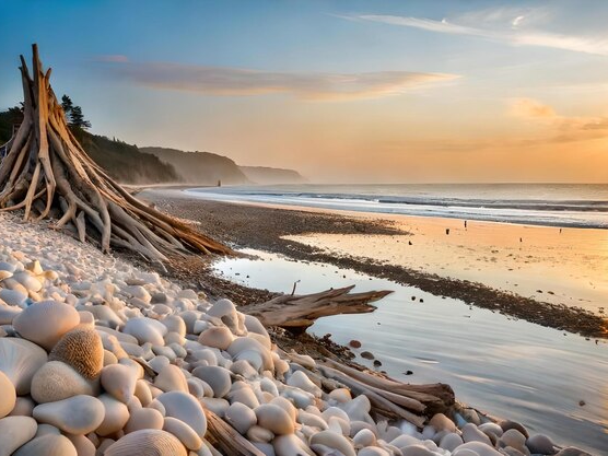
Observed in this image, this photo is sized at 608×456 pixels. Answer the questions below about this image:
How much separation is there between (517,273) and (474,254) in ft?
7.32

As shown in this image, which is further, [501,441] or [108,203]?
[108,203]

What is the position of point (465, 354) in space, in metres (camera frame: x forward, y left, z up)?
(4.65, -1.47, -1.16)

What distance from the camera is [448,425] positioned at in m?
3.19

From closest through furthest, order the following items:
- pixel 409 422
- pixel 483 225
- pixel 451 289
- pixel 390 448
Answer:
1. pixel 390 448
2. pixel 409 422
3. pixel 451 289
4. pixel 483 225

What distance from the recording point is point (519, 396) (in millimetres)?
3829

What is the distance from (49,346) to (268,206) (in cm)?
2652

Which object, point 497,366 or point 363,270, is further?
point 363,270

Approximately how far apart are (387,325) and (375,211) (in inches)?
833

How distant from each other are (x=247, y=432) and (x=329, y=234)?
12474 millimetres

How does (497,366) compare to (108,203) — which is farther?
(108,203)

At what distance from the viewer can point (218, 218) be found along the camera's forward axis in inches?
738

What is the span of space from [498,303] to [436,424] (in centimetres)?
393

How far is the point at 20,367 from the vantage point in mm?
1866

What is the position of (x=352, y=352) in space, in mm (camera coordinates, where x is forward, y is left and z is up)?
(4591, -437, -1119)

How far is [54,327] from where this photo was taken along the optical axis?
6.88ft

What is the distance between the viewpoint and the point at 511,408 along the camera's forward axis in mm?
3652

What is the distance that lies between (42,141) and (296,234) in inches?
291

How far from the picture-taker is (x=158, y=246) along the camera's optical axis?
26.5 ft

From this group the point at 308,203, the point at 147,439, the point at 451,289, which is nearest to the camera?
the point at 147,439

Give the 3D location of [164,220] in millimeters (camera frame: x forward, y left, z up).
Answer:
(8959, 2426, 132)

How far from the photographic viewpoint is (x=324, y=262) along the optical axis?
378 inches

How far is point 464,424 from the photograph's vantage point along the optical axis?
3.27 meters
